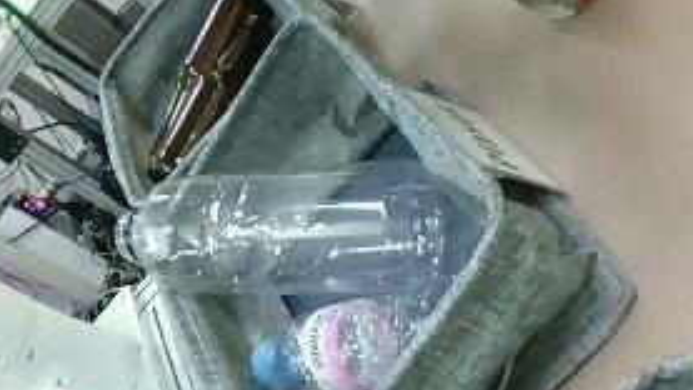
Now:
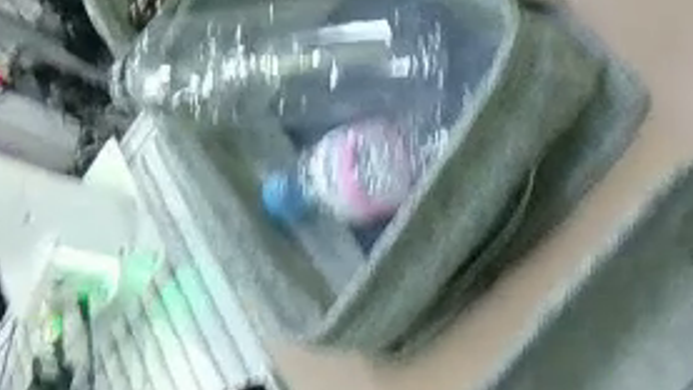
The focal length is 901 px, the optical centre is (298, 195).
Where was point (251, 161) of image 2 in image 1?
[247, 326]
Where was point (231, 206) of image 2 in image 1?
[218, 369]
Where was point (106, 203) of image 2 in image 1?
[112, 349]
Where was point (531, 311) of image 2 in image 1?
out of view
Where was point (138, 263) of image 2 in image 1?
out of view
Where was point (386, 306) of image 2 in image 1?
out of view
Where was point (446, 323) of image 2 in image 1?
out of view
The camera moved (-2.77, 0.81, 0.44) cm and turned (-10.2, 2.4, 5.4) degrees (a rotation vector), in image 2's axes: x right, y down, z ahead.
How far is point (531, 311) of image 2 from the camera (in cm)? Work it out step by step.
In image 1: out of view, so can't triangulate
Depth ≈ 47.1 cm
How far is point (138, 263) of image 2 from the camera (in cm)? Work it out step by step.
In image 1: out of view, so can't triangulate
Depth ≈ 100.1 cm
